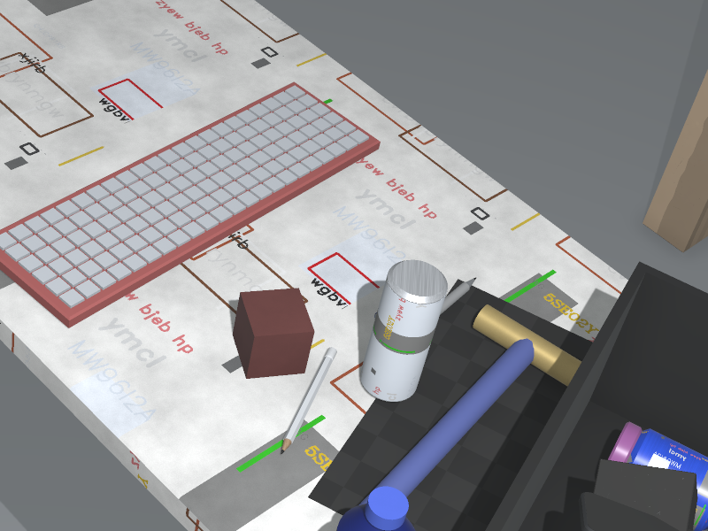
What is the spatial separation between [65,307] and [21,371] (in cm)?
109.1

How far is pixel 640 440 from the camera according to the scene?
1.244m

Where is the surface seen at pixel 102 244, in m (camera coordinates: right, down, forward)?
(-0.237, -0.020, 1.365)

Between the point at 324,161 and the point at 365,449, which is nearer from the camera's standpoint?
the point at 365,449

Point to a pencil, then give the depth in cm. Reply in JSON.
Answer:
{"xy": [308, 398], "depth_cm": 128.3}

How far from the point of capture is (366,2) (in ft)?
10.957

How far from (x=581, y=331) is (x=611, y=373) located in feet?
0.357

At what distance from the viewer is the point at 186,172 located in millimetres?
1467

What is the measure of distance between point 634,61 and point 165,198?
2145 millimetres

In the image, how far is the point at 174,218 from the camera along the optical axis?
55.52 inches

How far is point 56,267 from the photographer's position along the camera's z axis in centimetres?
133.1

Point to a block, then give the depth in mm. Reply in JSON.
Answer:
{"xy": [273, 333], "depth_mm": 1268}

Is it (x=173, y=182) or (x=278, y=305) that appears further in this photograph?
(x=173, y=182)

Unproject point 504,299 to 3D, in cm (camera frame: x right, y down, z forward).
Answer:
(15.0, 3.4, 143.7)

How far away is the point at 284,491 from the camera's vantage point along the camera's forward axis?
1.213 m

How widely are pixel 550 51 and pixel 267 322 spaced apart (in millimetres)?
2187

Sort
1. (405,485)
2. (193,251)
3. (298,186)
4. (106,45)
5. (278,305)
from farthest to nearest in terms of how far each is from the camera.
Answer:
1. (106,45)
2. (298,186)
3. (193,251)
4. (278,305)
5. (405,485)

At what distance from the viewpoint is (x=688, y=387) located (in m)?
1.288

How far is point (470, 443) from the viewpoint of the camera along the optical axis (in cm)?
129.0
